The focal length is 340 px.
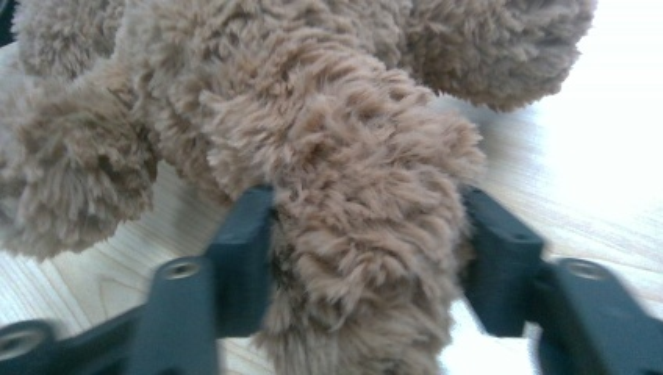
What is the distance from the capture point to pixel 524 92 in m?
0.15

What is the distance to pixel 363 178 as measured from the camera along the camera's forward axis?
79 mm

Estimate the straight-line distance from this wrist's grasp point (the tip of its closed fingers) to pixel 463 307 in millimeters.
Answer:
56

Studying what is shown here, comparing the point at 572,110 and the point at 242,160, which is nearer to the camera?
the point at 242,160

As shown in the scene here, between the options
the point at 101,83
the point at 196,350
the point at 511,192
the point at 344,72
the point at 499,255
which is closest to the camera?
the point at 196,350

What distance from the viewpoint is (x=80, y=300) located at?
6.25 inches

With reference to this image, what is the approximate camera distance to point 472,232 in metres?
0.08

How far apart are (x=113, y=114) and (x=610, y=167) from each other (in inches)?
8.93

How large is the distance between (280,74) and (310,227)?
0.04 metres

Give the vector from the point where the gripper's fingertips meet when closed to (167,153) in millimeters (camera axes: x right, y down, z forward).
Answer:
(-71, -19, 17)

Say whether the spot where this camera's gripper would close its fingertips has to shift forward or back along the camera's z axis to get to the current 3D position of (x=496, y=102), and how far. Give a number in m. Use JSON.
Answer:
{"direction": "forward", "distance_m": 0.049}

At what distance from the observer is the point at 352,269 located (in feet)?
0.24

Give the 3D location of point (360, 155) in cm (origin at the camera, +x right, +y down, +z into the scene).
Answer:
(0.7, -0.8, 8.1)

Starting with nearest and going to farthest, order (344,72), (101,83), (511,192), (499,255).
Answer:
1. (499,255)
2. (344,72)
3. (101,83)
4. (511,192)

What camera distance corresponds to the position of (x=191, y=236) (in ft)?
0.58

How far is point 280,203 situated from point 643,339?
69mm

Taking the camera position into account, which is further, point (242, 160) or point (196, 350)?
point (242, 160)

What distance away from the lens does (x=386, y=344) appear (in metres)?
0.07

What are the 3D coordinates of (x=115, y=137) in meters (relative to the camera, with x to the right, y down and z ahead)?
(-0.081, -0.019, 0.127)

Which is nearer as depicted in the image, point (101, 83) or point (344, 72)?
point (344, 72)

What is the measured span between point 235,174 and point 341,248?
0.128 feet

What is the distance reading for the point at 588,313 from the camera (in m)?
0.05

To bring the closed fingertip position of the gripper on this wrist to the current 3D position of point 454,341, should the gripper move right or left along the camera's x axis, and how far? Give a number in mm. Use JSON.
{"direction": "right", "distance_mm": 37}

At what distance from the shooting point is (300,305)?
0.250 feet

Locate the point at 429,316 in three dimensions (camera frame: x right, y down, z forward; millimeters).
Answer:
(21, 28, 74)

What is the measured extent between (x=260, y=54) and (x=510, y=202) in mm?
134

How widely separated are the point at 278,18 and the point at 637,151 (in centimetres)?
19.2
